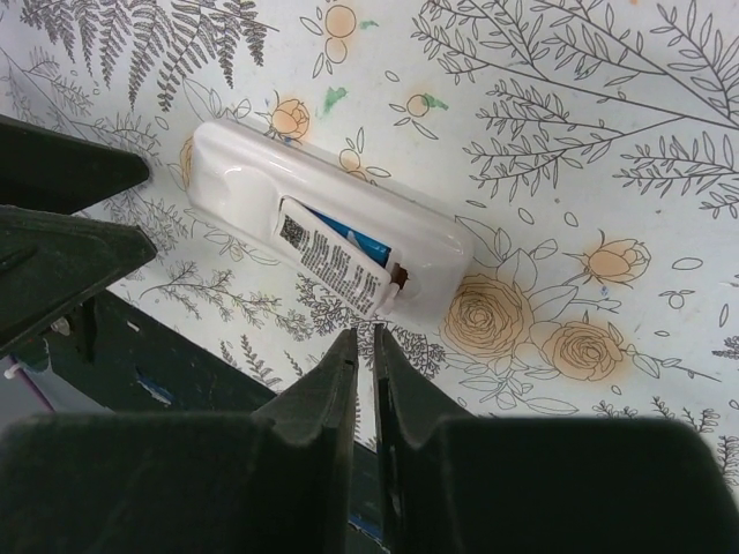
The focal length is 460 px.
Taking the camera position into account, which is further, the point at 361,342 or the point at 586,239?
the point at 361,342

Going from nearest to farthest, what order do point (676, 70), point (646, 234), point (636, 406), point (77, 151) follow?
point (676, 70), point (646, 234), point (636, 406), point (77, 151)

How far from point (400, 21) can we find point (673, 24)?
84 mm

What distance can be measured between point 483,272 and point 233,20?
0.481 feet

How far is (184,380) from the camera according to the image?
310mm

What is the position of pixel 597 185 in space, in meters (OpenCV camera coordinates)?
(0.077, -0.033, 0.153)

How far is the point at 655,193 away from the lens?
14.6 centimetres

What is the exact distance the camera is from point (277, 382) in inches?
10.40

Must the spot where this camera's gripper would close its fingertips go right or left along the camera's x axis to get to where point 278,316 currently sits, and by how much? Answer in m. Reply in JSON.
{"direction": "left", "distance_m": 0.047}

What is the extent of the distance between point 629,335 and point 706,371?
0.028 m

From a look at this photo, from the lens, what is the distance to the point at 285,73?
0.610ft

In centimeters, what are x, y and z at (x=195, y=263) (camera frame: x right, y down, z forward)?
(-9.8, -1.0, 25.5)

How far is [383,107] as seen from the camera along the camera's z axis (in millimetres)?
174

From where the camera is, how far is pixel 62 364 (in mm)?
376

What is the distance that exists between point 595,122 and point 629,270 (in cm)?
5.3

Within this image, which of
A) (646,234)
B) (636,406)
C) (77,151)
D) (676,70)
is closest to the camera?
(676,70)

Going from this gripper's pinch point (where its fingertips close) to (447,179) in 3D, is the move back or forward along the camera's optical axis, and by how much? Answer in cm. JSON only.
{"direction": "forward", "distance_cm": 2.5}

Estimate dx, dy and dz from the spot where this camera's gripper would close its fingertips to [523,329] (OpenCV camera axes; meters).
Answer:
(0.064, 0.000, 0.036)

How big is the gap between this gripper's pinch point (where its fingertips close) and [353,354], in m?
0.022

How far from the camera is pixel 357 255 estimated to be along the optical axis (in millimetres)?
168

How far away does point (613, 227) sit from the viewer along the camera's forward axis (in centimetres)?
15.6

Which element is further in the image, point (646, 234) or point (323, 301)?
point (323, 301)

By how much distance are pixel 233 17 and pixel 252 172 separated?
0.212 ft

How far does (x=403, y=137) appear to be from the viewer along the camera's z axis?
17.5 centimetres

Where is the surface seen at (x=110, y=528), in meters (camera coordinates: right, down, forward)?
(-0.017, 0.016, 0.029)

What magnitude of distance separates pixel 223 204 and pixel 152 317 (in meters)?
0.138

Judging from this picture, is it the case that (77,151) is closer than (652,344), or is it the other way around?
(652,344)
